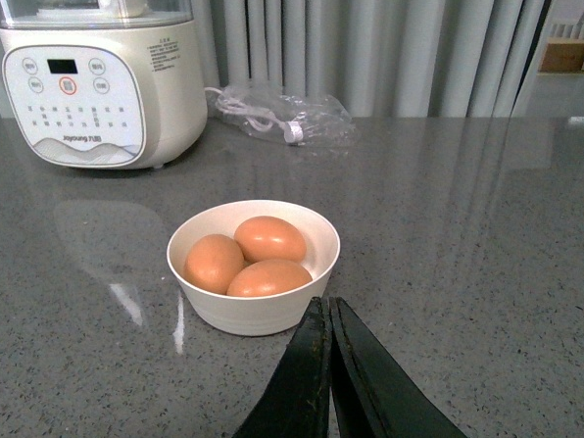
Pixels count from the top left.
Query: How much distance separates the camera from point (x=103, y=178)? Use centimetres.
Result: ~48 centimetres.
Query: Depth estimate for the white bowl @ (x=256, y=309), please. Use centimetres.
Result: ~23 centimetres.
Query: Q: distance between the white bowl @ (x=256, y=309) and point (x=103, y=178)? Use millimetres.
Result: ~346 millimetres.
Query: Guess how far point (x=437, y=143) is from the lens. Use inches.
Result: ~23 inches.
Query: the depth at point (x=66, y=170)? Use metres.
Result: ~0.50 metres.
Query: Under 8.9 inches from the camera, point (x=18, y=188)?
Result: No.
